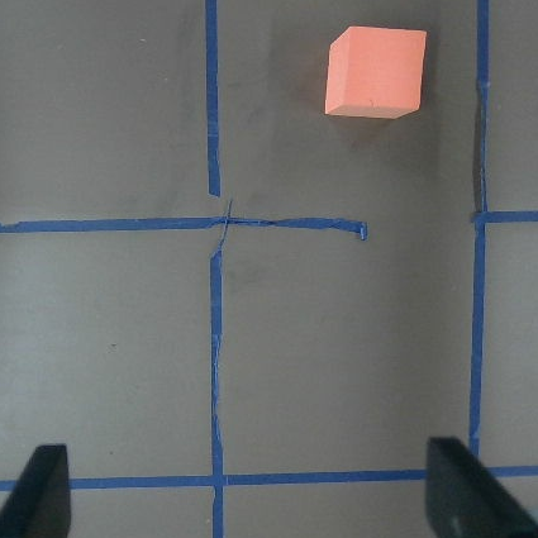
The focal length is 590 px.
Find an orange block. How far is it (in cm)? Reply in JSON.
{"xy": [376, 63], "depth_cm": 45.0}
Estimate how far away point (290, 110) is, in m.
0.514
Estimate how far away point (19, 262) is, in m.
0.523
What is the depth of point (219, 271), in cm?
52.5
